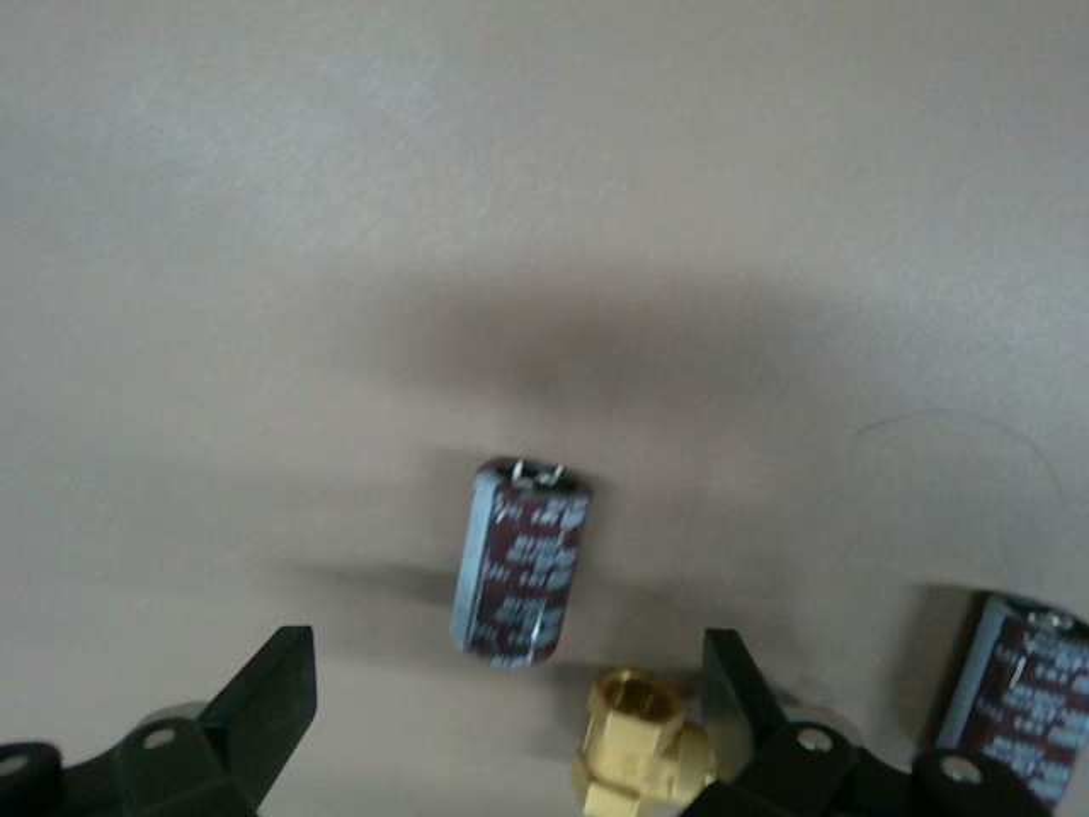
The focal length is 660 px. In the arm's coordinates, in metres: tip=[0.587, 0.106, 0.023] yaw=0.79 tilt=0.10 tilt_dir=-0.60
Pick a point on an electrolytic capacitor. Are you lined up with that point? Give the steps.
Electrolytic capacitor: pixel (523, 560)
Spot straight below the gripper: (508, 661)
Offset right in the picture ≈ 0.004 m
Offset up in the picture ≈ 0.028 m
Picture right, in the arm's axes = (cos(yaw), sin(yaw)) = (cos(0.79), sin(0.79)) = (0.704, 0.710)
Picture up, in the arm's axes = (-sin(yaw), cos(yaw)) = (-0.710, 0.704)
Move = offset right × picture right + offset up × picture up = 0.004 × (0.704, 0.710) + 0.028 × (-0.710, 0.704) = (-0.017, 0.023) m
Target = tip + move = (0.587, 0.106) + (-0.017, 0.023) = (0.570, 0.129) m
Distance to move = √((-0.017)² + 0.023²) = 0.029 m
Lined up (within 0.02 m)? 0.029 ≥ 0.02, so no
